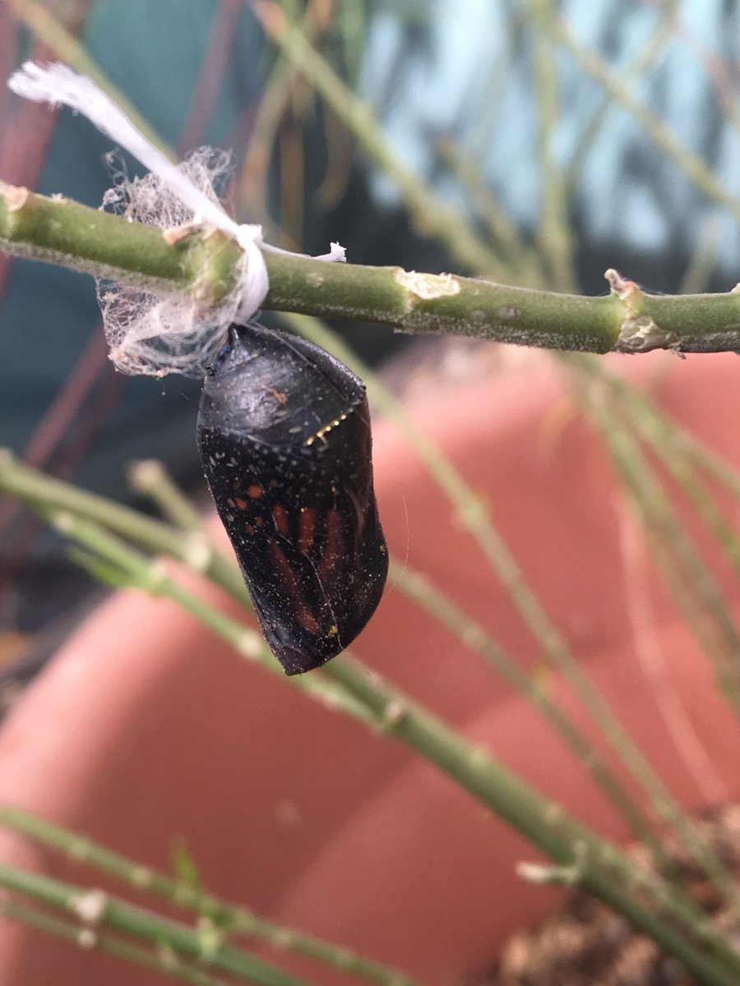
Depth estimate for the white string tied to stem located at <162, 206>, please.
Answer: about 9.4cm
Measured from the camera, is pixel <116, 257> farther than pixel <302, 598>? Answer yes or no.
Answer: no
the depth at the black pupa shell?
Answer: about 10.3cm
